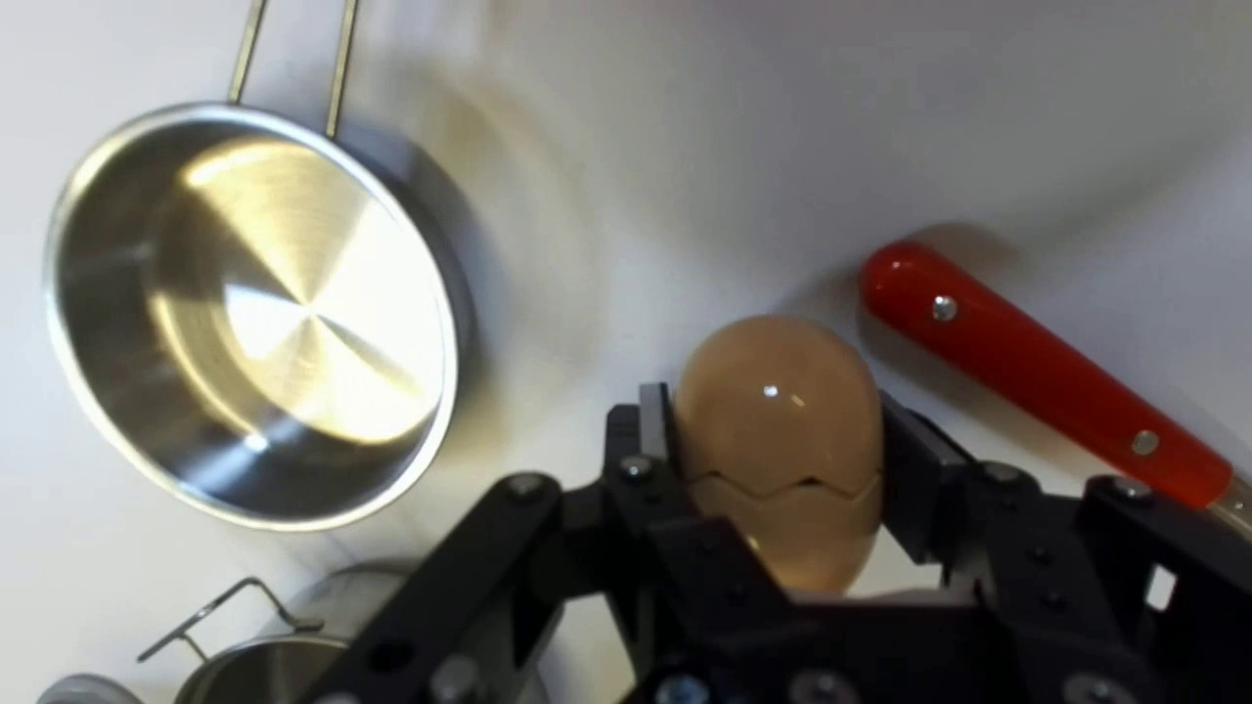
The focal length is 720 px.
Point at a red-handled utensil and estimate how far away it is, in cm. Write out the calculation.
Pixel: (1037, 366)
Endpoints: (1044, 422), (1086, 357)
Apparent size = sqrt((1086 - 1044)^2 + (422 - 357)^2) = 77 px
True size ≈ 1.6 cm
Distance from the camera = focal length * true size / apparent size = 720 * 1.6 / 77 = 15.0 cm
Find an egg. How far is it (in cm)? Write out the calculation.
Pixel: (780, 380)
Endpoints: (682, 455), (882, 455)
Apparent size = 882 - 682 = 200 px
True size ≈ 4.1 cm
Distance from the camera = focal length * true size / apparent size = 720 * 4.1 / 200 = 14.8 cm
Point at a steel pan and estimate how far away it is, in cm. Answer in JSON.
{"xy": [259, 318], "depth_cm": 19.1}
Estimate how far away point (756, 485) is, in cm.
14.5
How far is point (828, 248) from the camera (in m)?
0.166
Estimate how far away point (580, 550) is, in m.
0.115
